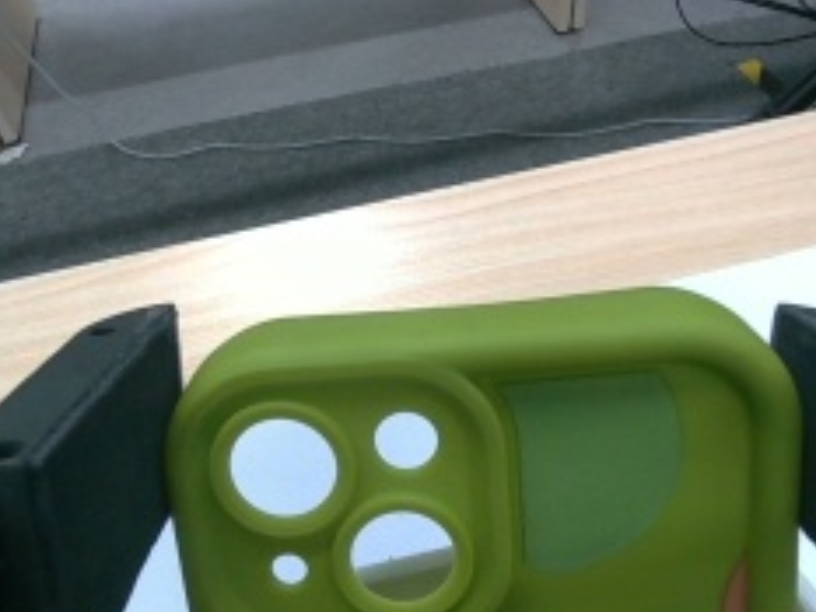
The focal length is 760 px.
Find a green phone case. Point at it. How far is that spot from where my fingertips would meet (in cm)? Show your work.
Where the fingertips would meet: pixel (473, 344), depth ≈ 11.4 cm
Green phone case: pixel (565, 431), depth ≈ 8.5 cm
Ahead = object depth - fingertip depth = 8.5 - 11.4 = -2.9 cm
Right of the fingertips ≈ 0.8 cm
Down from the fingertips ≈ 0.8 cm
Distance = sqrt(ahead^2 + right^2 + down^2) = sqrt((-2.9)^2 + 0.8^2 + 0.8^2) = 3.1 cm
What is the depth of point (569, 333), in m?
0.082
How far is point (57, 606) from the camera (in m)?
0.068
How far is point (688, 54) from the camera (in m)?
1.554
